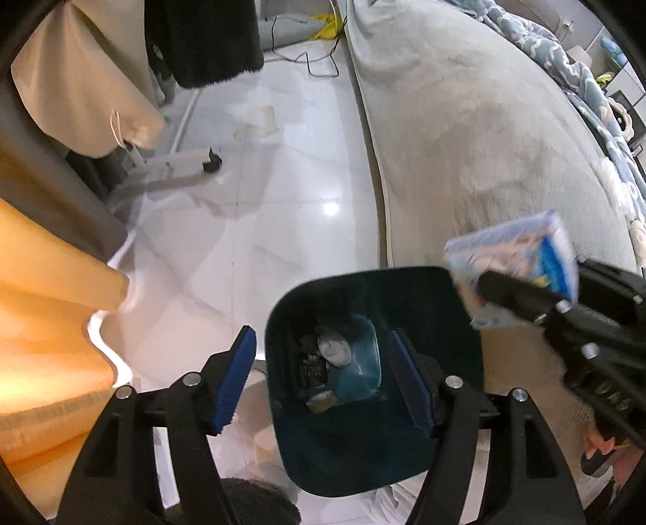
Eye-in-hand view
Of the dark teal bin at <376, 408> and the point at <451, 342>, which one is farther from the camera?
=> The dark teal bin at <376, 408>, by depth.
Range to the white tile floor at <263, 210>?
=> About 53.8 cm.
is the grey bed at <464, 141> nearer to camera compared to the point at <229, 429>
Write 1 for yes and 0 for no.
=> 1
Find the distance between the point at <519, 361> and the camera.
=> Roughly 16.2 cm.
